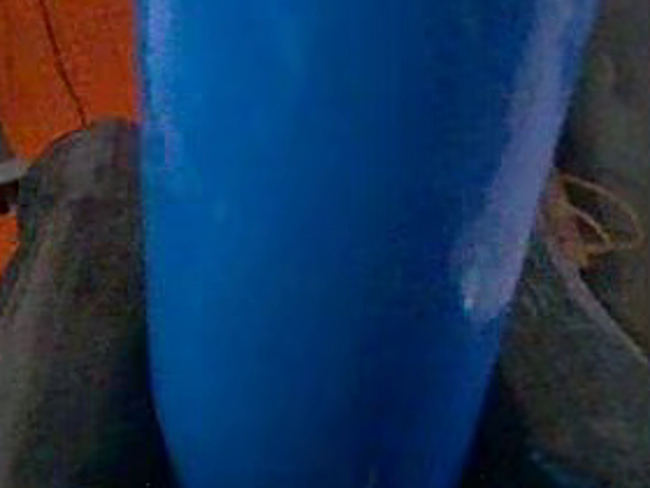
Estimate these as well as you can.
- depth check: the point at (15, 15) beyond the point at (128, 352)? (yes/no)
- yes
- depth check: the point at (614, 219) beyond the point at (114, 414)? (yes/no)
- yes
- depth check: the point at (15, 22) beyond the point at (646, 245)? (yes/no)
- no
